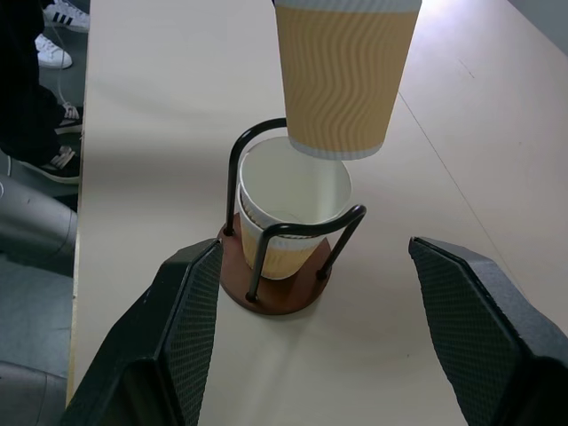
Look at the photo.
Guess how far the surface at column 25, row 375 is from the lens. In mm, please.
365mm.
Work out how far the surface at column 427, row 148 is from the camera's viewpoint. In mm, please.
435mm.
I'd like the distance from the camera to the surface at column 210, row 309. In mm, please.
89mm.
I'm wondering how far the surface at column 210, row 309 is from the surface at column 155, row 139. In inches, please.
12.6in.
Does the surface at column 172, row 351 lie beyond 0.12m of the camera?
Nope.
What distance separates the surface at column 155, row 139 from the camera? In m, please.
0.370m.
